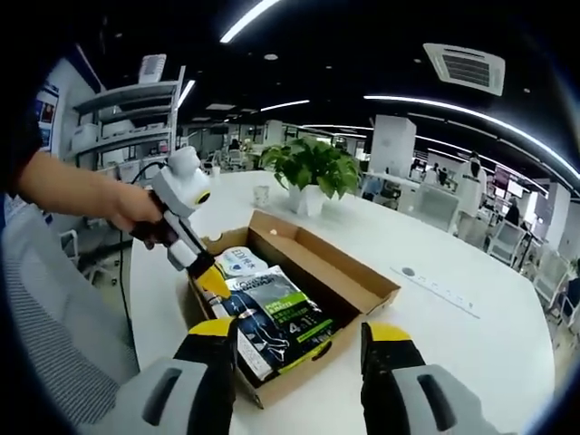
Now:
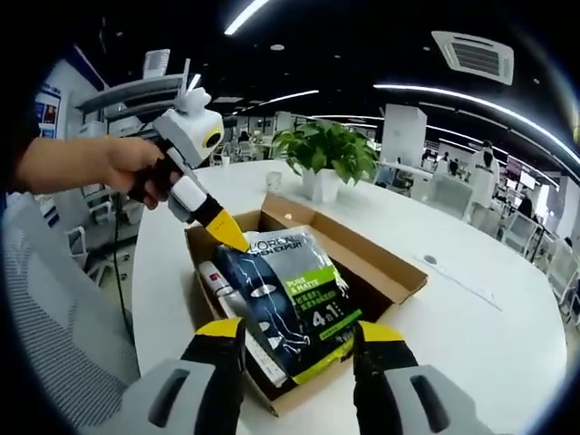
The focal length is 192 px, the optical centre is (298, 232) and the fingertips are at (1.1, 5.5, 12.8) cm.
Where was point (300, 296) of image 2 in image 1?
[277, 314]
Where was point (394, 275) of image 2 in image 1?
[368, 286]
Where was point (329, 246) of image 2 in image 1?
[308, 260]
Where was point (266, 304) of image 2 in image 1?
[251, 322]
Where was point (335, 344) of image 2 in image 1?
[312, 345]
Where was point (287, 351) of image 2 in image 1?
[271, 352]
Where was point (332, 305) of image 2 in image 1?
[305, 317]
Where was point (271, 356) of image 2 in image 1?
[259, 354]
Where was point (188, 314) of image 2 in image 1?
[182, 315]
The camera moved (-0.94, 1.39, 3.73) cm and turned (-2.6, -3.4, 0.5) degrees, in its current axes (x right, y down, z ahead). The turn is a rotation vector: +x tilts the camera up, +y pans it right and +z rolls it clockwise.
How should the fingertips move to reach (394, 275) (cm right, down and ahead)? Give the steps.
Same point in image 1: (368, 286)
Lens distortion: too large to triangulate
Depth ≈ 31.0 cm
Right of the camera ≈ 17.5 cm
Down from the camera ≈ 7.9 cm
Offset = (right, down, depth) - fingertips = (17.5, 7.9, 31.0) - (1.1, 5.5, 12.8) = (16.4, 2.4, 18.2) cm
Between the fingers? no
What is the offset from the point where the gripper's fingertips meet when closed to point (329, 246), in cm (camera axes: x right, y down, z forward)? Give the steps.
Same point in image 1: (308, 260)
Lens distortion: small
Without the rotation = (308, 260) rotated by (2.6, 3.4, -0.5) degrees = (320, 251)
Parallax in x = 320 - 329 = -9 px, too small to triangulate
Depth ≈ 37.7 cm
Right of the camera ≈ 6.2 cm
Down from the camera ≈ 2.9 cm
Offset = (right, down, depth) - fingertips = (6.2, 2.9, 37.7) - (1.1, 5.5, 12.8) = (5.1, -2.6, 24.9) cm
Between the fingers? no
